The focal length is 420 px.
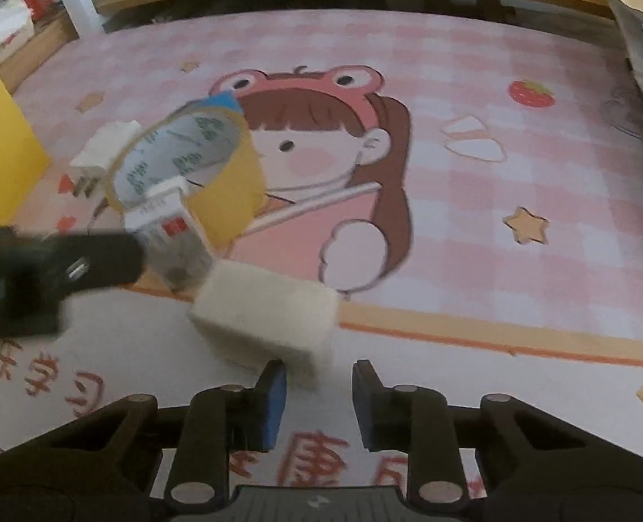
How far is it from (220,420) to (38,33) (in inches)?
26.60

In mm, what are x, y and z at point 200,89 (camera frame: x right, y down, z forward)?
(-104, -150, 335)

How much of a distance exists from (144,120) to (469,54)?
28.5 centimetres

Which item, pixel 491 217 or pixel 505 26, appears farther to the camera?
pixel 505 26

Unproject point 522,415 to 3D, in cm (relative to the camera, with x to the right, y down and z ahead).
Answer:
(4.4, 3.3, 7.9)

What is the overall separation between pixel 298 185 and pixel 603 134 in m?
0.23

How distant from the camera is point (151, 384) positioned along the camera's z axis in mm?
187

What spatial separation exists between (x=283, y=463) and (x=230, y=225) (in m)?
0.13

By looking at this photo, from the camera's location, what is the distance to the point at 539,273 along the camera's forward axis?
195mm

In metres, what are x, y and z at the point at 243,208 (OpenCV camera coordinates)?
(-0.043, -0.029, 0.227)

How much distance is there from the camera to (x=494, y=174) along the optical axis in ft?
0.78

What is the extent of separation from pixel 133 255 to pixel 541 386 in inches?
6.76

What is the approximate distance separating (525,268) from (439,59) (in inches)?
8.43

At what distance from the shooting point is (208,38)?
40.2 centimetres

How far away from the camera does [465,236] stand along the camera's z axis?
8.42 inches

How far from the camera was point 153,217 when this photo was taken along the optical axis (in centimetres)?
17.2

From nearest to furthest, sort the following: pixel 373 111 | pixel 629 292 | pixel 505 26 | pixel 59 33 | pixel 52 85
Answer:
pixel 629 292 < pixel 373 111 < pixel 505 26 < pixel 52 85 < pixel 59 33

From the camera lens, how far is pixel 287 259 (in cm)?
21.9

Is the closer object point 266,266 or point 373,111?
point 266,266

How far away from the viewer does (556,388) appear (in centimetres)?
16.1

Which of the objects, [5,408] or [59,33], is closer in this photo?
[5,408]

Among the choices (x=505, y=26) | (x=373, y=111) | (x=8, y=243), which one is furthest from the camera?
(x=505, y=26)

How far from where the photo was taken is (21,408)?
184 mm
